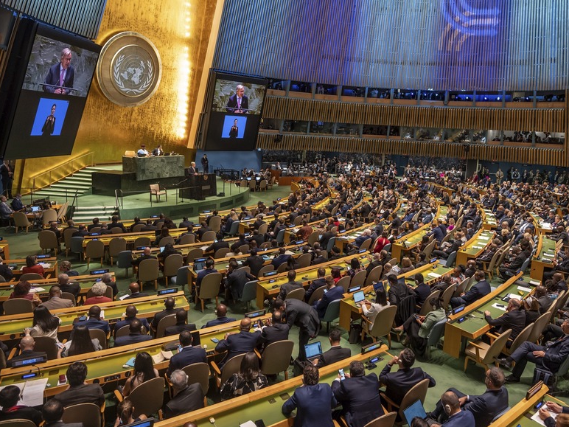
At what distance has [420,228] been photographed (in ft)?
45.5

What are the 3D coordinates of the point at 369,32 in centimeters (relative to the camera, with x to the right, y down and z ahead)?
(573, -1206, 2833)

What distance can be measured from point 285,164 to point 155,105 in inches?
404

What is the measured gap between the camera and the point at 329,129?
30019mm

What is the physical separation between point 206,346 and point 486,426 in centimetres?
342

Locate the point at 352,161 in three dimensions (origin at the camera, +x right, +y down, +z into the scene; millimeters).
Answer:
(4960, -3754, 30951)

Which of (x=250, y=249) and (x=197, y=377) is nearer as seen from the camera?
(x=197, y=377)

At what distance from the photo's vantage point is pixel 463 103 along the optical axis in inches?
1121

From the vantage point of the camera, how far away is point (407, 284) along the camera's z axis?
791 centimetres

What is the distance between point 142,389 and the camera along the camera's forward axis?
4797 mm

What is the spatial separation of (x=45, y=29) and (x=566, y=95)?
2673cm

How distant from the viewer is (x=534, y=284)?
27.0 feet

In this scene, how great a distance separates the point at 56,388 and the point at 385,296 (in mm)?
4371

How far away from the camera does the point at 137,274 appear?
973 centimetres

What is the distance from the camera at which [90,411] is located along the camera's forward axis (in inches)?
176

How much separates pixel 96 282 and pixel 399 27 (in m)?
26.9

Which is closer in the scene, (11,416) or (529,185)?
(11,416)

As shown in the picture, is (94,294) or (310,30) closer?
(94,294)

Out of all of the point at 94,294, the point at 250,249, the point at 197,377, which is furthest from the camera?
the point at 250,249

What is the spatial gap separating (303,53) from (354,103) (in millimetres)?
4835

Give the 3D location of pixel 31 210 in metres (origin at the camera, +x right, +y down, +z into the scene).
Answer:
(-7.43, -0.16, 14.44)

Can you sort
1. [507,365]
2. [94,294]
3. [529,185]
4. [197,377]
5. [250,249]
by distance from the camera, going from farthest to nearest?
[529,185] → [250,249] → [94,294] → [507,365] → [197,377]

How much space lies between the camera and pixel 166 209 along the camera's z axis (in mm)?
17028
